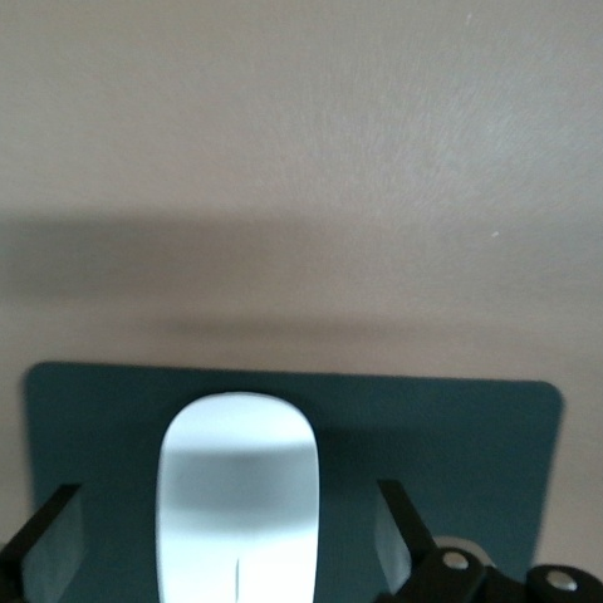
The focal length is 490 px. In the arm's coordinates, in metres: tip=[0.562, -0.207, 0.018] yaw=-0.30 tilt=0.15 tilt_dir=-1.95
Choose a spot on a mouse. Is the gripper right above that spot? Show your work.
Mouse: pixel (235, 490)
Where the gripper would land: (236, 469)
Error right in the picture ≈ 0.000 m
Error up in the picture ≈ -0.007 m
Picture right, in the arm's axes = (cos(yaw), sin(yaw)) = (cos(-0.30), sin(-0.30)) = (0.955, -0.296)
Picture up, in the arm's axes = (-sin(yaw), cos(yaw)) = (0.296, 0.955)
Move = error right * picture right + error up * picture up = 0.000 * (0.955, -0.296) + (-0.007) * (0.296, 0.955) = (-0.002, -0.007) m
New position = tip + move = (0.562, -0.207) + (-0.002, -0.007) = (0.560, -0.214) m
Distance to move = sqrt((-0.002)^2 + (-0.007)^2) = 0.007 m
Lined up (within 0.02 m)? 0.007 < 0.02, so yes
